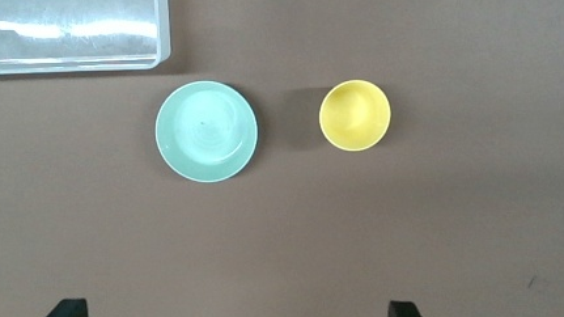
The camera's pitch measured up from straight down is 11 degrees.
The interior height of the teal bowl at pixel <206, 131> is 3.1 cm.
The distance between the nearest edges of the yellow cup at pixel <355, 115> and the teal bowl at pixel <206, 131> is 7.5 cm.
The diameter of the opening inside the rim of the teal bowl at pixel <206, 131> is 10.9 cm.
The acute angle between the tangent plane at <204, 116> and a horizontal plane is 1 degree.
